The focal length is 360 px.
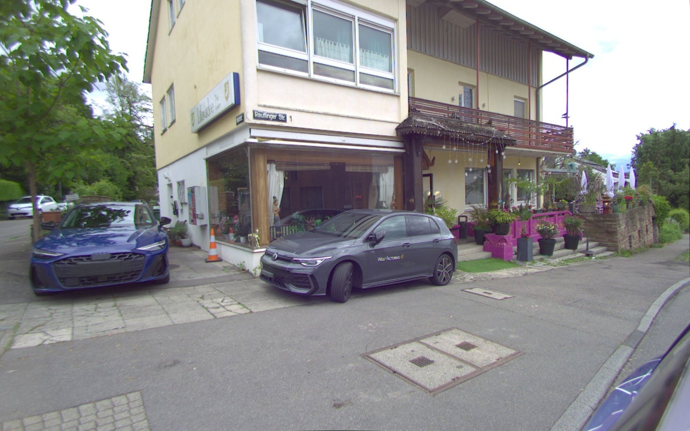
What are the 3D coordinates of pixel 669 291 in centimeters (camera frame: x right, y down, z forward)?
(661, 156, 717)

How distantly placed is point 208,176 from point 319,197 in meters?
3.80

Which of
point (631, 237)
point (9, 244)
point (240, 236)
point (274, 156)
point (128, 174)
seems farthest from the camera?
point (128, 174)

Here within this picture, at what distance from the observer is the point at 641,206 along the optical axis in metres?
18.2

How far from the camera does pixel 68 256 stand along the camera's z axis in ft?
16.7

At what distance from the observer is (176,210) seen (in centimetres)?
1283

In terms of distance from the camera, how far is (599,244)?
14.5 meters

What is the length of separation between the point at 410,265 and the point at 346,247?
1.49 m

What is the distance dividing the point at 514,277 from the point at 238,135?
7024mm

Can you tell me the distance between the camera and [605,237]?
14.8 meters

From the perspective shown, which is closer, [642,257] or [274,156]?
[274,156]

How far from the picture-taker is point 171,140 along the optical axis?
13.1 meters

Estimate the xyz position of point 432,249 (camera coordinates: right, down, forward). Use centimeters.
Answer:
(177, 71, 686)

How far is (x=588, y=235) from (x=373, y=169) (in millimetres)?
11479

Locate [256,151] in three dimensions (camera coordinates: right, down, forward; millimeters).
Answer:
(-1726, -1197, 7349)

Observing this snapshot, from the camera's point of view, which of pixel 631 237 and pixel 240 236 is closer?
pixel 240 236

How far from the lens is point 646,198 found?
64.5ft

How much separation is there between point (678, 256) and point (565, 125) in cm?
671

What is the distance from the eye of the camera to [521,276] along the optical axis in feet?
28.1

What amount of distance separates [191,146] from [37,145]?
384cm

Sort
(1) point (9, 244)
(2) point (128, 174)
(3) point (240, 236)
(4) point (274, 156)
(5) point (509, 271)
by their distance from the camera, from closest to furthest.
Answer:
(4) point (274, 156) < (3) point (240, 236) < (5) point (509, 271) < (1) point (9, 244) < (2) point (128, 174)

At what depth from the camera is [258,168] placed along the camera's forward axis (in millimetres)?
7391

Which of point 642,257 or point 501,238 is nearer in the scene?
point 501,238
